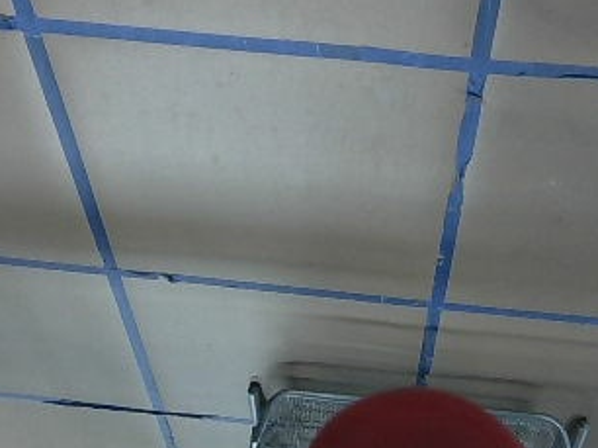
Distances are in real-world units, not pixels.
**Checking: how far is pixel (61, 347) from pixel (24, 360)? Write numbers in words.**
Five centimetres.

**Checking: how far is pixel (69, 85) from pixel (456, 212)? Write numbers in words.**
Twenty-five centimetres.

**Checking: how far is pixel (454, 447) from pixel (98, 290)? Write numbers in words.**
Fifty-nine centimetres.

**quick check: pixel (69, 85) or pixel (24, 360) closer to cam?**
Pixel (69, 85).

**Which of pixel (98, 290) and pixel (581, 198) is the camera farther from?**
Pixel (98, 290).

**Depth reading at pixel (456, 212)? Write numbers in words.**
Fifty-seven centimetres.

**Find the depth of pixel (61, 347). Write numbers in words.**
Seventy-nine centimetres.

